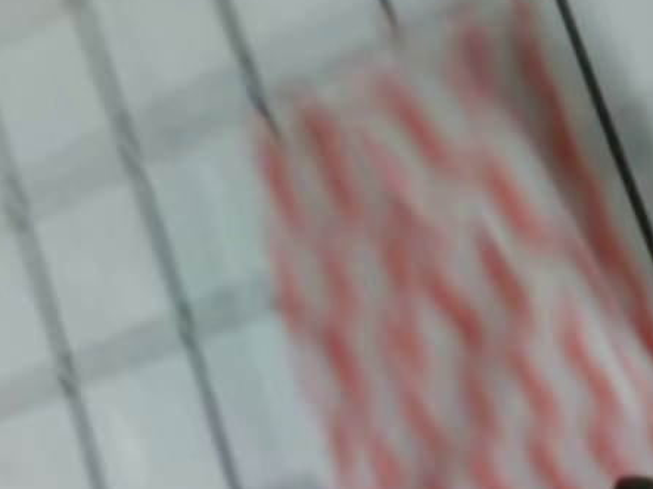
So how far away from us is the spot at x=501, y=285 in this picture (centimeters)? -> Around 21.1 centimetres
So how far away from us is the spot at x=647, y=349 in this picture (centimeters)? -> Around 20.1 centimetres
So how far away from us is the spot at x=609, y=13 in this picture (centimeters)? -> Around 21.2 centimetres
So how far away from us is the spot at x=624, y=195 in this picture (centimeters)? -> Around 20.7 centimetres
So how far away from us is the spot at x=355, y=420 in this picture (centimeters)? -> Around 21.4 centimetres
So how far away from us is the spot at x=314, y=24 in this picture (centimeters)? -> Around 23.4 centimetres
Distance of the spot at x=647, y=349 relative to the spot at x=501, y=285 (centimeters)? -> Around 3.6 centimetres
